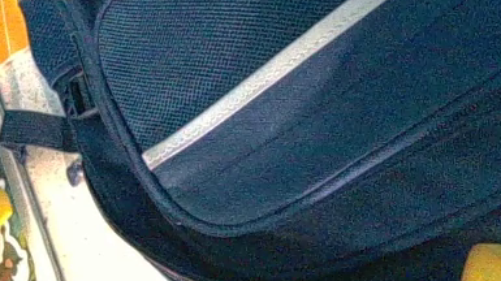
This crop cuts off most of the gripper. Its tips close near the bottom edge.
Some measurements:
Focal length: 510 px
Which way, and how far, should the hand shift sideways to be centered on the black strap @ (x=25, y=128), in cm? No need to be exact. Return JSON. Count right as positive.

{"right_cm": -12}

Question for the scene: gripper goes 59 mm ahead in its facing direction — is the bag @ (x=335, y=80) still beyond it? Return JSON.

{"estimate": true}

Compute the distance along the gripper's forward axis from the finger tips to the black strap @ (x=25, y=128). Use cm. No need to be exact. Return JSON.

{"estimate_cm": 23}

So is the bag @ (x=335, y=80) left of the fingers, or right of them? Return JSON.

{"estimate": "right"}

